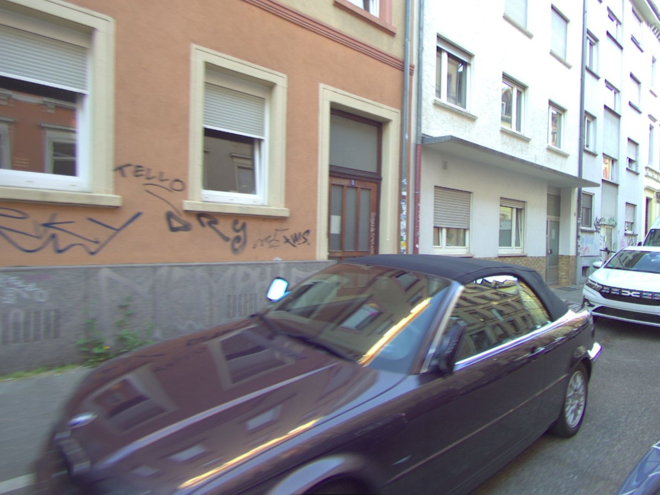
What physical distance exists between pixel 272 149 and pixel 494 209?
246 inches

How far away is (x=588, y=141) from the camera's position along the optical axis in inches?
575

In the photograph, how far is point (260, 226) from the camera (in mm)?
5762

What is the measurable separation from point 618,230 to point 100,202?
18548 millimetres

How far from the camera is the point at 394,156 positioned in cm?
743

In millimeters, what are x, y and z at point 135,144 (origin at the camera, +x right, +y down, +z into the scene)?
(-2209, -1120, 4676)

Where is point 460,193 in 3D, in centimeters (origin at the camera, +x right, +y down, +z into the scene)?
(292, -115, 904)

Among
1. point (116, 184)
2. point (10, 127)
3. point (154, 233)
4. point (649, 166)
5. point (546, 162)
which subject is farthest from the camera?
point (649, 166)

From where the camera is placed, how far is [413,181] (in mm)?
7817

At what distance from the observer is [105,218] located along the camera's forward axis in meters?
4.50

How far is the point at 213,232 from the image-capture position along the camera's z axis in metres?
5.31

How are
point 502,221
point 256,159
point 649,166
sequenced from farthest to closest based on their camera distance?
point 649,166, point 502,221, point 256,159

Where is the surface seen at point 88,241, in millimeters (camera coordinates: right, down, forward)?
(-2575, -57, 4418)

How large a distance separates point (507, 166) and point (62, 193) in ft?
30.9

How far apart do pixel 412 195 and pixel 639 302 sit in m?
4.21

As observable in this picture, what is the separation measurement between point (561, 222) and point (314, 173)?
10.4 m

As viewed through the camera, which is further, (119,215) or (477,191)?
(477,191)

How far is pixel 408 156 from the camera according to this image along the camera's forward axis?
7.73 m

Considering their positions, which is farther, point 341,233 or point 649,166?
point 649,166

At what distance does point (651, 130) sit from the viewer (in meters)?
18.8

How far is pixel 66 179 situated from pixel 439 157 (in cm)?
651

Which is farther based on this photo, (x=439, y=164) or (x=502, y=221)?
(x=502, y=221)

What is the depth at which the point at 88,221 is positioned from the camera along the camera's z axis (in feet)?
14.5
